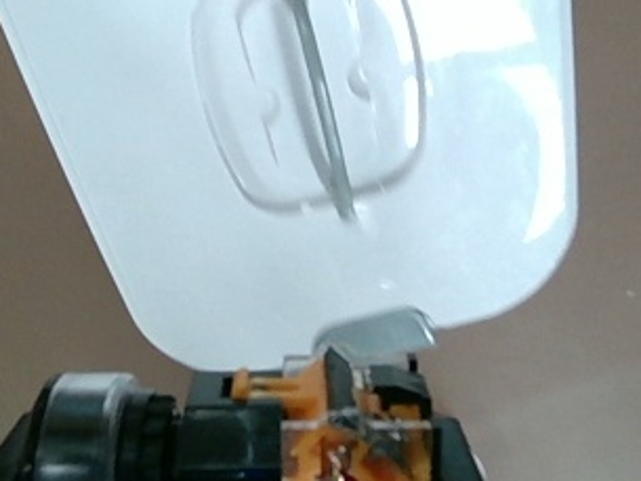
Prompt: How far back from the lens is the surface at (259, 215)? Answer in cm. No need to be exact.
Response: 39

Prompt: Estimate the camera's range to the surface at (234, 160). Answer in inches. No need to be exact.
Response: 15

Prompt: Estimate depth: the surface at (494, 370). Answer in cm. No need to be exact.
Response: 70

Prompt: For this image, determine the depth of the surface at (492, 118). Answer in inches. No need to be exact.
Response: 15

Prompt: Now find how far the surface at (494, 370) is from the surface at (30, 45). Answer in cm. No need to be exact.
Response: 50

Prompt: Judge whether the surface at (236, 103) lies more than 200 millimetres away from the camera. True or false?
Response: true

